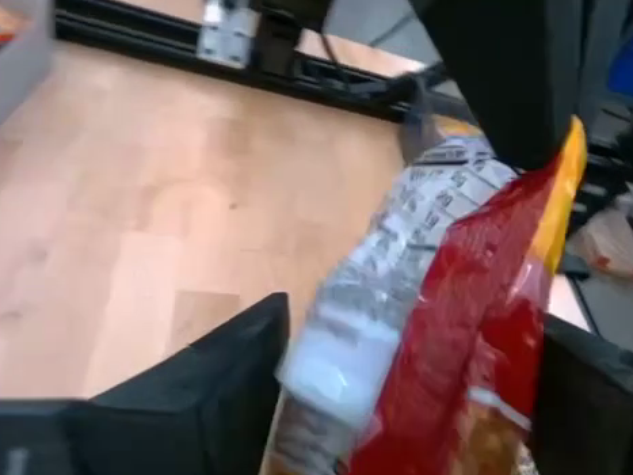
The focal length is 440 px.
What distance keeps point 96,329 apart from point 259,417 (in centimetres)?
26.3

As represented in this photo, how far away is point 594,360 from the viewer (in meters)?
0.07

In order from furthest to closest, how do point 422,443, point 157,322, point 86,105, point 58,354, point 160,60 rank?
point 160,60
point 86,105
point 157,322
point 58,354
point 422,443

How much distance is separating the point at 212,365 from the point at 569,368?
5.9 centimetres

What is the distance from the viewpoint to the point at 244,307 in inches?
13.73

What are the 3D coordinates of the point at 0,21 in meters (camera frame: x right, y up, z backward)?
(-0.253, 0.174, -0.374)

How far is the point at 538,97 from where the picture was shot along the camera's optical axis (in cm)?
7.4

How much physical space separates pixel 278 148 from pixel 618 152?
57.3cm

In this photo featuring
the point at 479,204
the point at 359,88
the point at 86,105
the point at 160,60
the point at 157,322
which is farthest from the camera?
the point at 359,88

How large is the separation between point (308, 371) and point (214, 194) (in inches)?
13.64

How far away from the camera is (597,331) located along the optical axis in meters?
0.45

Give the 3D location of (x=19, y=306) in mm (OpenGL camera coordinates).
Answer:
(-195, -45, -303)

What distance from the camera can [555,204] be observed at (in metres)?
0.07

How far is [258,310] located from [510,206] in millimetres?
56

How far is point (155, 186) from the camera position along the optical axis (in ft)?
1.30

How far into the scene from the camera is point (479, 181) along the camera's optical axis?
9.1 cm

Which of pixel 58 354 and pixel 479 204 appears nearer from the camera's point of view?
pixel 479 204

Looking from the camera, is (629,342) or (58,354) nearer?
(58,354)

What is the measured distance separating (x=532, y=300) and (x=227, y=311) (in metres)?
0.30

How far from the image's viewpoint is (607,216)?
6.452 ft

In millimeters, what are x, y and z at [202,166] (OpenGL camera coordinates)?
(-106, 67, -425)

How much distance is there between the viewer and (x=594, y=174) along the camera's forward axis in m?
0.65

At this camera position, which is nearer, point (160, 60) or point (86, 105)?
point (86, 105)
